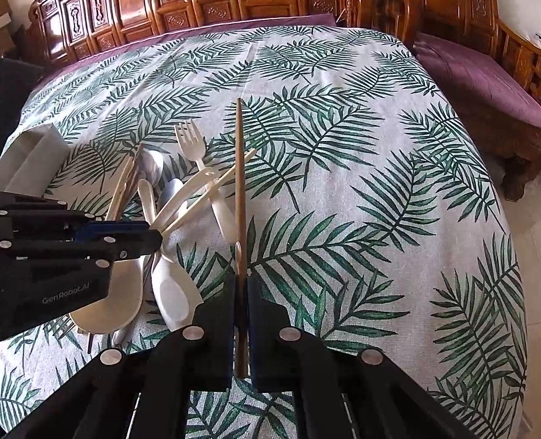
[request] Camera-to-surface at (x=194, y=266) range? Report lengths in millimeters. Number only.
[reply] 188
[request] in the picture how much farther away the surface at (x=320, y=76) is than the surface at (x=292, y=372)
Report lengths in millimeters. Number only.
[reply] 265
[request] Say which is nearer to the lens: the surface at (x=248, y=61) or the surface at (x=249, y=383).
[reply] surface at (x=249, y=383)
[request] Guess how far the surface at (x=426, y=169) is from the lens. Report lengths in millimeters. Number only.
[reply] 225
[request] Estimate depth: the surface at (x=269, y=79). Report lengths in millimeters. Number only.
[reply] 337
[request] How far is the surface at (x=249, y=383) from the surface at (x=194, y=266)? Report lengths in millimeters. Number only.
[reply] 94
